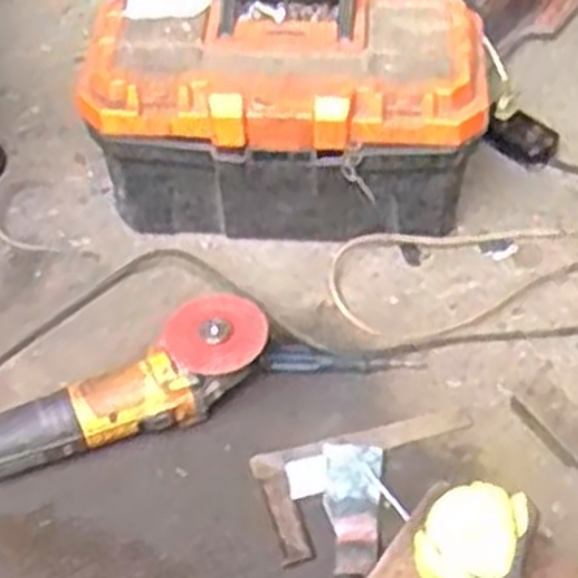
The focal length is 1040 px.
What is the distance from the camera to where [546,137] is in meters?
1.22

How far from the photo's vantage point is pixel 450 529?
57.7 centimetres

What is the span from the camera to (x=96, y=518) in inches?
36.20

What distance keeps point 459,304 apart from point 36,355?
0.44m

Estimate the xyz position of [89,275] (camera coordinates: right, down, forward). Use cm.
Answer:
(-21.4, -1.4, 113.1)

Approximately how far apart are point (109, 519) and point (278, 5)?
54.4 cm

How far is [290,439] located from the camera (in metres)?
0.97

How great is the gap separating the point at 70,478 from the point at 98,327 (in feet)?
0.64

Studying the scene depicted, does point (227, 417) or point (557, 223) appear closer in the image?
point (227, 417)

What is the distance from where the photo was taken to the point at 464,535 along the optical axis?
1.871 feet

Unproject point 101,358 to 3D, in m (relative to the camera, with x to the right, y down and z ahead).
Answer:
(-0.190, 0.071, 1.063)

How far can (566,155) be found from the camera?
1231 millimetres

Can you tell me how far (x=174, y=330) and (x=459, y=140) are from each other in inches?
13.02

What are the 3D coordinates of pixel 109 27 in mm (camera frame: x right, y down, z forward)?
(-178, -259, 1070)

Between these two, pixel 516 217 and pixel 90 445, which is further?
pixel 516 217

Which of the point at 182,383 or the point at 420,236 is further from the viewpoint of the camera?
the point at 420,236

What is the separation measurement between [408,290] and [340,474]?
0.24 metres

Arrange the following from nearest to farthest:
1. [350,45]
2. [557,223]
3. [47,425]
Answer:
[47,425]
[350,45]
[557,223]

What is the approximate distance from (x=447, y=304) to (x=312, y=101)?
25.4 centimetres

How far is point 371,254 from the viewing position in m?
1.12

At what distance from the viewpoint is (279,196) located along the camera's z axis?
1.08 m

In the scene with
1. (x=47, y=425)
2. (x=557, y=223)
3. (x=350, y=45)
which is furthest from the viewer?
(x=557, y=223)

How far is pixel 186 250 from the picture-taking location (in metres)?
1.15
